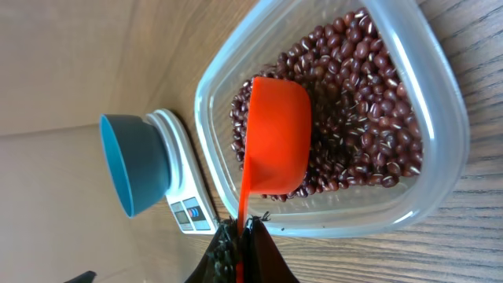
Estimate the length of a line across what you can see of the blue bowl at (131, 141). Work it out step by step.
Real size ≈ 14.0 cm
Opposite edges: (124, 115), (150, 206)
Size in pixels = √((150 - 124)² + (206 - 115)²) = 95 px
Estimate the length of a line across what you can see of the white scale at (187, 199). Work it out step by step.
Real size ≈ 21.1 cm
Opposite edges: (157, 110), (200, 233)
Size in pixels = √((200 - 157)² + (233 - 110)²) = 130 px
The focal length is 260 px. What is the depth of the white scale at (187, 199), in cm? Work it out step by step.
Depth = focal length × real size / size in pixels = 260 × 21.1 / 130 = 42.2 cm
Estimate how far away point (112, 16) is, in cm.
49.2
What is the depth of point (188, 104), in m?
0.382
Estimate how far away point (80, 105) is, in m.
0.820
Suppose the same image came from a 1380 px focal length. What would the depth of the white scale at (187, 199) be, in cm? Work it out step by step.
Depth = focal length × real size / size in pixels = 1380 × 21.1 / 130 = 224.0 cm
